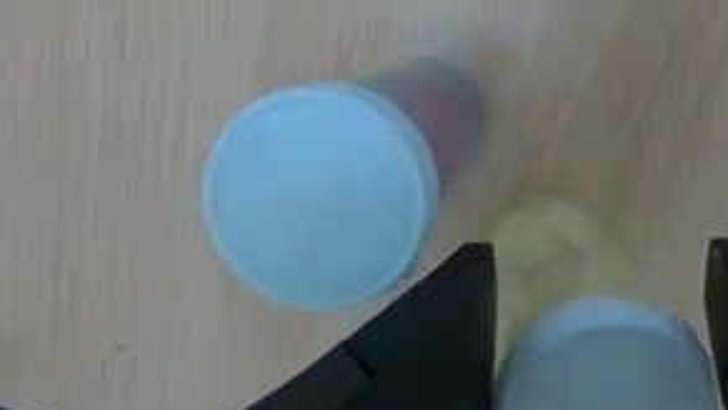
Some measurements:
**Pixel x=243, y=76 — depth? In centimeters, please. A rough figure will do. Spell it out.**
sixteen centimetres

**How far into the scene is pixel x=48, y=263, counting from the camera? In centimeters, please. A rough figure will do. Spell it out.**
eighteen centimetres

**Compared with pixel x=41, y=141, is pixel x=514, y=116 closer to the camera? Write 1 for yes and 0 for no.**
1

**pixel x=143, y=23 further than 11 centimetres from cam
Write 1 for yes and 0 for no.**
1

**Is pixel x=178, y=73 in excess of 28 centimetres from the lens? Write 1 for yes and 0 for no.**
0

**What's the depth of pixel x=504, y=218 in this frame? In centimeters, please. A rough figure will do. Spell it out.**
fifteen centimetres

**Determine the distance from pixel x=178, y=73 to pixel x=41, y=141. In centimeters, please. A rough figure will do. Spell it out.**
three centimetres

